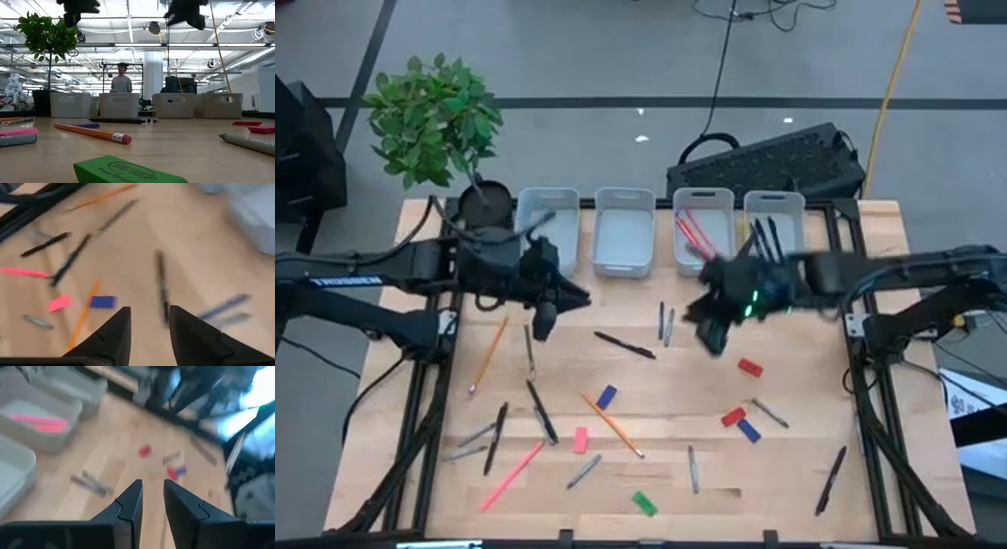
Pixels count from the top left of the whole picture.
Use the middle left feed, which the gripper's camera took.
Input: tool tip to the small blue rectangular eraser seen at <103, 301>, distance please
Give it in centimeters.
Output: Approximately 28.8 centimeters.
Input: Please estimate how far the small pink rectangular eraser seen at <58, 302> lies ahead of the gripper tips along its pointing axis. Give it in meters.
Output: Approximately 0.286 meters.
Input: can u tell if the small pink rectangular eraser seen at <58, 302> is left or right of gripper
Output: Left.
